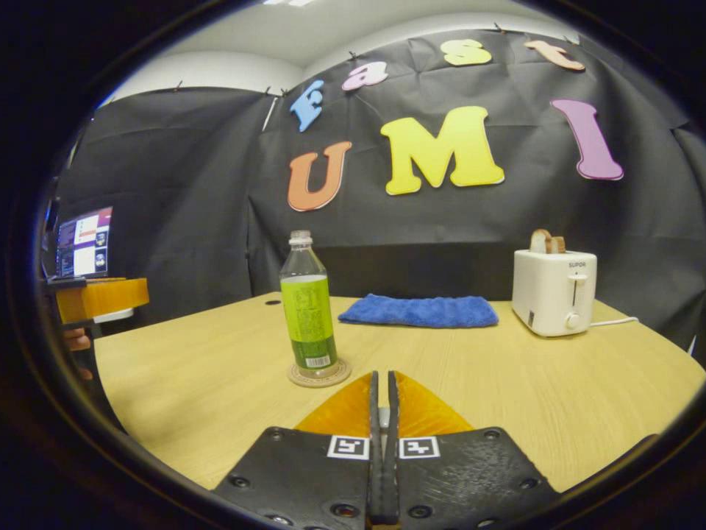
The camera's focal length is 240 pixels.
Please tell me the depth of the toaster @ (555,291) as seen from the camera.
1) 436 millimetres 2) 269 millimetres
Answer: 2
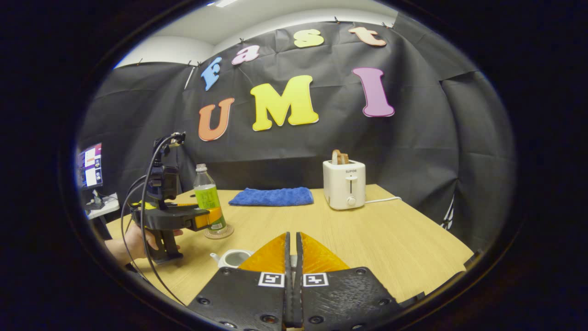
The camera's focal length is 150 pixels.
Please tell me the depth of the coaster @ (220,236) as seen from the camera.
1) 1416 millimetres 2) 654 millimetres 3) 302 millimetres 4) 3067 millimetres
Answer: 3
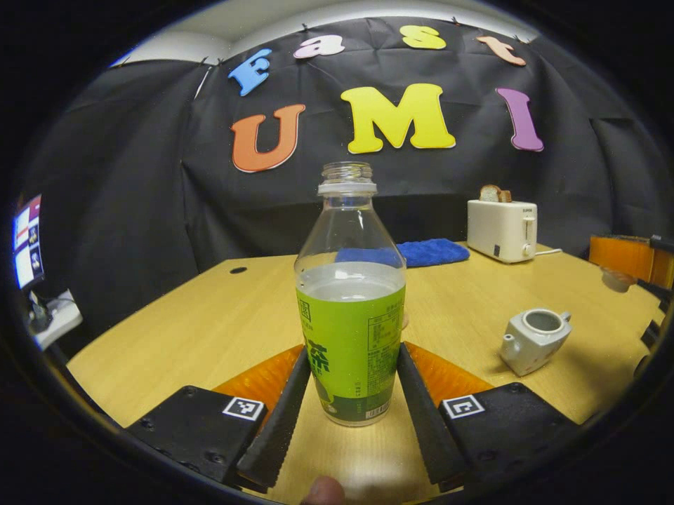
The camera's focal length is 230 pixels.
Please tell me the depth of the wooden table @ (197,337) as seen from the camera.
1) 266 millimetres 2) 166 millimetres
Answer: 1
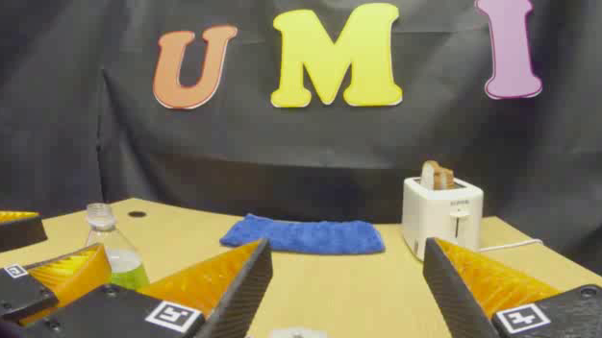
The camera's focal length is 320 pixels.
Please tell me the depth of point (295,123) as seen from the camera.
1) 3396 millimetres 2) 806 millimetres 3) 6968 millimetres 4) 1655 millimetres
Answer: 2
